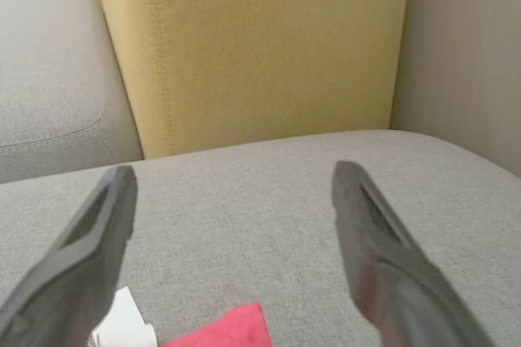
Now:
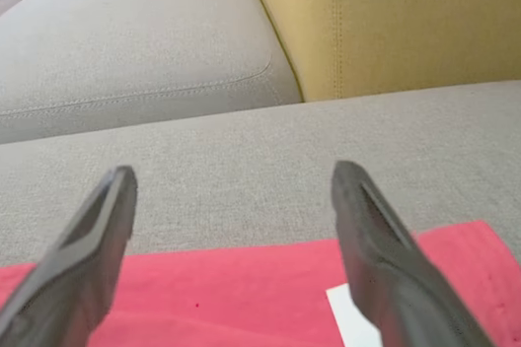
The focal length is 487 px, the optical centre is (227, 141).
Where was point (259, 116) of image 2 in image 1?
[69, 184]
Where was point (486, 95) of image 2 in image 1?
[297, 152]
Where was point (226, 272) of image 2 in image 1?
out of view
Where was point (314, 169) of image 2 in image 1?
hidden
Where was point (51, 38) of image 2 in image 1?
out of view
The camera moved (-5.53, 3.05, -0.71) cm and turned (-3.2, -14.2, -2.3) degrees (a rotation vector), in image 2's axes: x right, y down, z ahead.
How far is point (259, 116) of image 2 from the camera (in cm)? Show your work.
In image 1: (69, 184)
Lens distortion: small
Without the rotation = (69, 184) rotated by (3.2, 14.2, 2.3) degrees = (194, 151)
Disparity in x = 194 - 259 = -65 px
Pixels from centre = 194 - 227 = -33 px
Depth = (focal length * move right - pixels from centre * move ahead) / disparity = (487 * (-5.53) - (-33) * (-0.71)) / (-65) = (-2693.11 - 23.43) / (-65) = -2716.54 / (-65) = 41.8 cm
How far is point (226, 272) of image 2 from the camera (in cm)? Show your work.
In image 1: out of view, so can't triangulate
Estimated depth: about 23.4 cm
